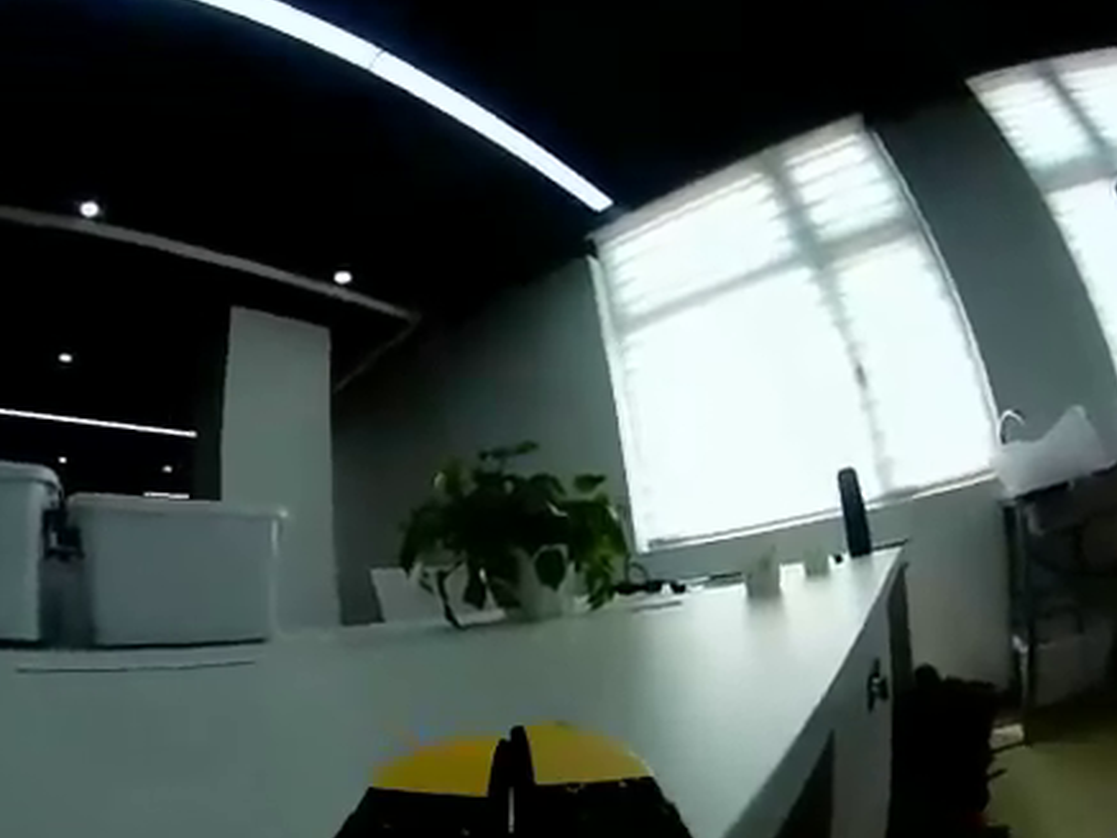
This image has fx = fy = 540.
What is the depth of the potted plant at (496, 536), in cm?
94.3
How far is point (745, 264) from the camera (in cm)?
218.7
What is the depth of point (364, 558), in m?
3.60
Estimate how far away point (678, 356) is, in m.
2.37
